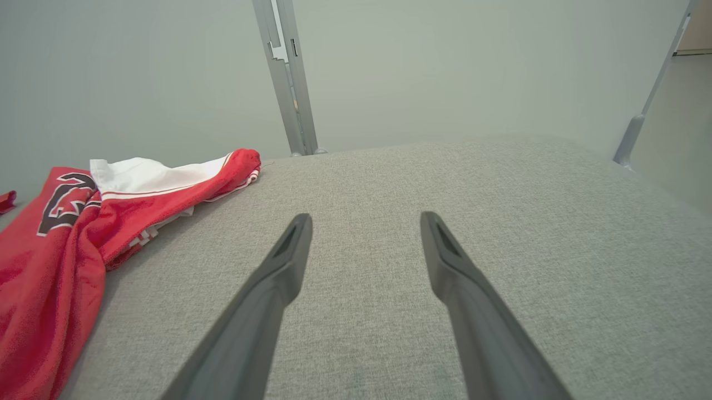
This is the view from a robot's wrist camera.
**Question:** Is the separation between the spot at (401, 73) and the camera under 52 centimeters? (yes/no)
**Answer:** No.

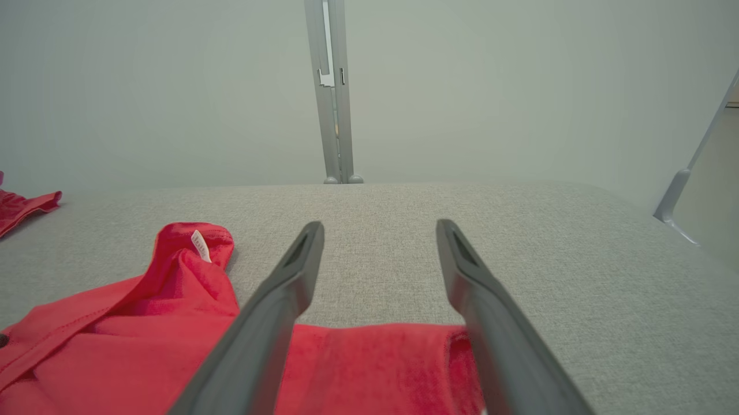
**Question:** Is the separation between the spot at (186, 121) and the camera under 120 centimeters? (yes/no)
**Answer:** Yes.

